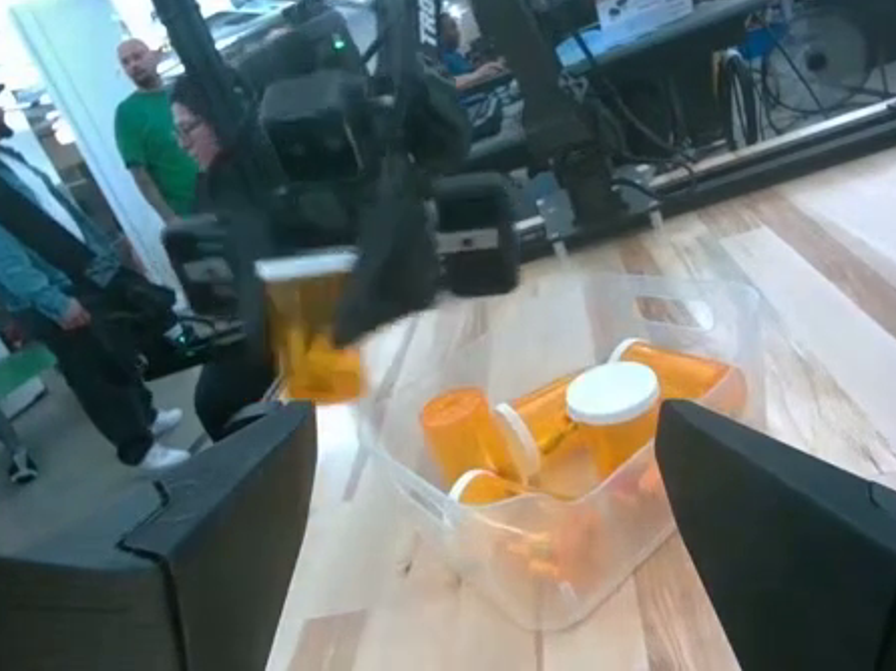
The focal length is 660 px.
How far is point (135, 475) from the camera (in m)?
2.670
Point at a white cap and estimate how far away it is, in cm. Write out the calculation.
Position in the image: (613, 392)
Opposite edges: (567, 393), (657, 393)
Size in the image = 657 - 567 = 90 px
Actual size ≈ 4.3 cm
Depth = focal length · actual size / size in the image = 660 · 4.3 / 90 = 31.5 cm
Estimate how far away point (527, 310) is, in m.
0.630
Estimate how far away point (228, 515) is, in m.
0.071
